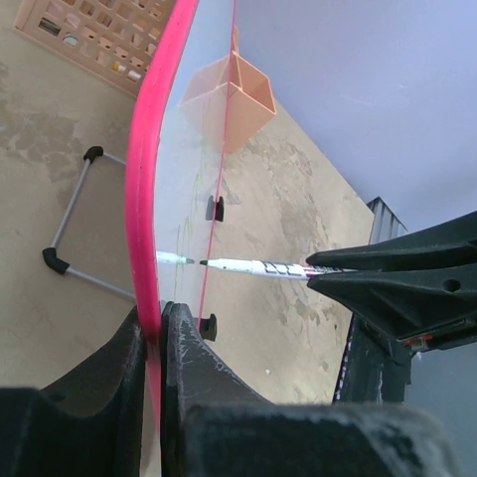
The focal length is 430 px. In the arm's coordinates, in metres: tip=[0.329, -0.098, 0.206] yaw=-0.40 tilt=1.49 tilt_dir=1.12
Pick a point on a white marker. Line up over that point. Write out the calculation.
White marker: at (268, 268)
Where the gripper would land: (2, 428)
Error right in the image ≈ 0.108 m
Error up in the image ≈ 0.086 m
Image right, in the arm's axes = (cos(yaw), sin(yaw)) = (cos(-0.40), sin(-0.40)) = (0.921, -0.389)
Image up, in the arm's axes = (-sin(yaw), cos(yaw)) = (0.389, 0.921)
Move = error right × image right + error up × image up = 0.108 × (0.921, -0.389) + 0.086 × (0.389, 0.921) = (0.133, 0.037) m
Target = tip + move = (0.329, -0.098) + (0.133, 0.037) = (0.462, -0.061) m
Length of the move = √(0.133² + 0.037²) = 0.138 m
Lined up before the move (within 0.02 m)? 0.138 ≥ 0.02, so no
